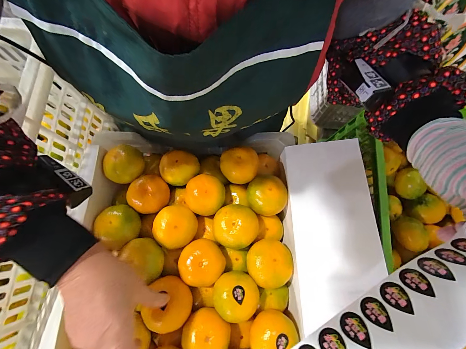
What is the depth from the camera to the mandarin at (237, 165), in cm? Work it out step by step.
Edge pixels: (219, 165), (258, 165)
Actual size parallel to the image plane: about 6.7 cm
Size in the image = 258 - 219 = 39 px
Focal length: about 220 px
Depth = focal length * actual size / size in the image = 220 * 6.7 / 39 = 37.8 cm
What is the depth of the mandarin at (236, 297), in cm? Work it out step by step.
Edge pixels: (236, 271), (236, 323)
Actual size parallel to the image plane: about 7.7 cm
Size in the image = 323 - 271 = 52 px
Depth = focal length * actual size / size in the image = 220 * 7.7 / 52 = 32.6 cm
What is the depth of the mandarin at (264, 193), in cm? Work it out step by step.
Edge pixels: (246, 195), (287, 195)
Actual size parallel to the image plane: about 7.0 cm
Size in the image = 287 - 246 = 41 px
Depth = focal length * actual size / size in the image = 220 * 7.0 / 41 = 37.6 cm
